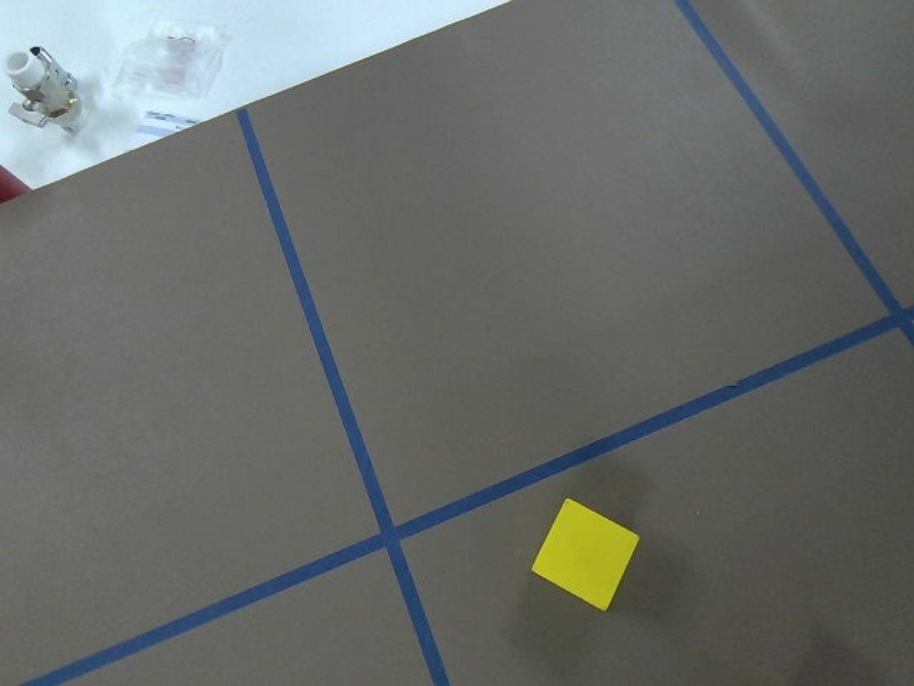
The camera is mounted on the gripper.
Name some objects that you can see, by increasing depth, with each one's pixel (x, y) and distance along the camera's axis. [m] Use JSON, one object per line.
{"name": "yellow cube", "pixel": [586, 553], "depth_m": 0.393}
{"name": "white plastic fitting", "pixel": [24, 70], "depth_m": 0.601}
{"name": "clear plastic bag", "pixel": [177, 59], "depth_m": 0.677}

